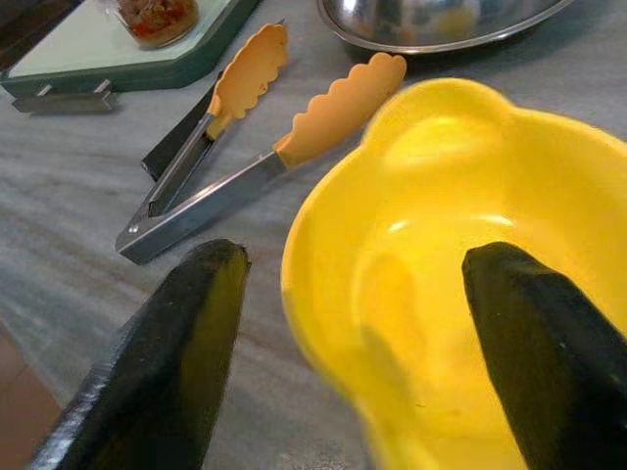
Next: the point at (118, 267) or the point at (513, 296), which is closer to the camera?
point at (513, 296)
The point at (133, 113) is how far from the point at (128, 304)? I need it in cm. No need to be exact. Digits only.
19
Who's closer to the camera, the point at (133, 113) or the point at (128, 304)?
point at (128, 304)
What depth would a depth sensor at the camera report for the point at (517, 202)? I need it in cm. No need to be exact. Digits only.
16
